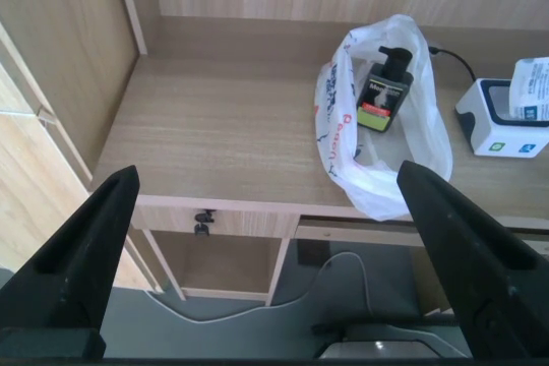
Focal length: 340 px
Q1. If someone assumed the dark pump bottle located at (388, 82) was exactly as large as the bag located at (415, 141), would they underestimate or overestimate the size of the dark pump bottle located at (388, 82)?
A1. overestimate

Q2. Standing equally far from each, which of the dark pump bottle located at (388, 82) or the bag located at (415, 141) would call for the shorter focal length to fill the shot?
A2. the bag

